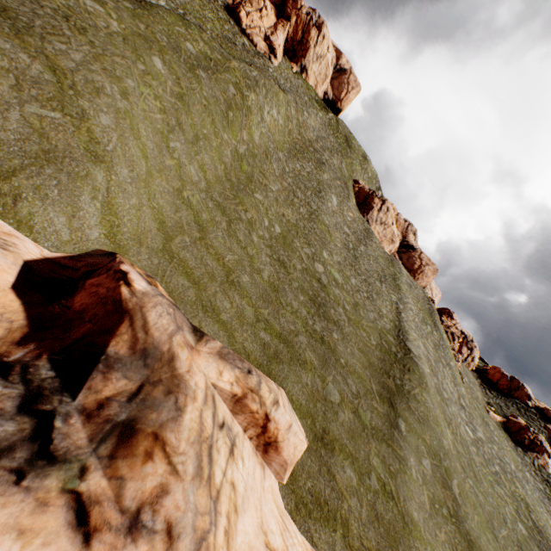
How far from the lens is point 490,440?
33625 mm

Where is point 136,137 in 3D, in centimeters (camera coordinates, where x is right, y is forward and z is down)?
(-699, 1385, -695)

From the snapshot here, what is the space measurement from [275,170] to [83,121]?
22.5 metres

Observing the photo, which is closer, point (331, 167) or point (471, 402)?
point (471, 402)

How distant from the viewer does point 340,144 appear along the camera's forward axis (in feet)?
202

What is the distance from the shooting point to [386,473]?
1512 centimetres

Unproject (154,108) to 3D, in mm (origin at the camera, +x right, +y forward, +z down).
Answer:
(-7142, 16266, -9886)

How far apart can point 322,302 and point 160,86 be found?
19.3 m

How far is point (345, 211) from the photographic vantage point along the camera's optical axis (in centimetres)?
4459

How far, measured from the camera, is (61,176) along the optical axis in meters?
10.0

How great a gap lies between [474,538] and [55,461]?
24.4 meters

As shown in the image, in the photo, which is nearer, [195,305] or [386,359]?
[195,305]

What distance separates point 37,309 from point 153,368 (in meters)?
3.52

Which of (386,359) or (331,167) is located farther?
(331,167)

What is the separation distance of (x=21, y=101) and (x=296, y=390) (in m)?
17.0

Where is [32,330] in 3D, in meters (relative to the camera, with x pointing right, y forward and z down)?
(-6.29, 7.13, 1.41)

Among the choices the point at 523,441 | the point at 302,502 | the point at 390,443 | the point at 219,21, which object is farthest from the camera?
the point at 219,21

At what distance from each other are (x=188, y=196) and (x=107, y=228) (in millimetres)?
7067

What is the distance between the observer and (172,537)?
5520 mm

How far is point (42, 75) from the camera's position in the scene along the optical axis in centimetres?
1073

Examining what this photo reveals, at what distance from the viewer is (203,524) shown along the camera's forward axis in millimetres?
6016

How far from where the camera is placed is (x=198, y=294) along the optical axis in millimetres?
14227

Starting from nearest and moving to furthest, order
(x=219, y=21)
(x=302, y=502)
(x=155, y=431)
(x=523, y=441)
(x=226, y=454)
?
(x=155, y=431) → (x=226, y=454) → (x=302, y=502) → (x=523, y=441) → (x=219, y=21)
